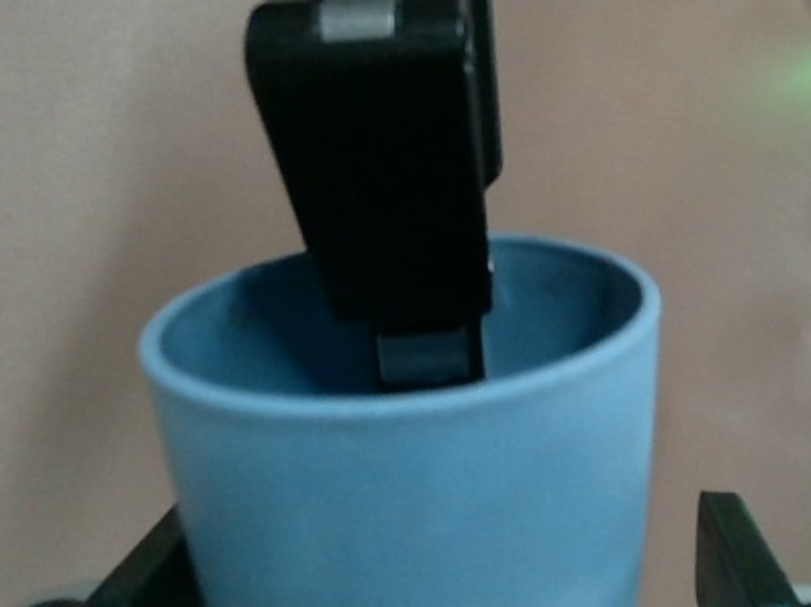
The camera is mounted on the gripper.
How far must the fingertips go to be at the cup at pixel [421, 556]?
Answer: 0.058 m.
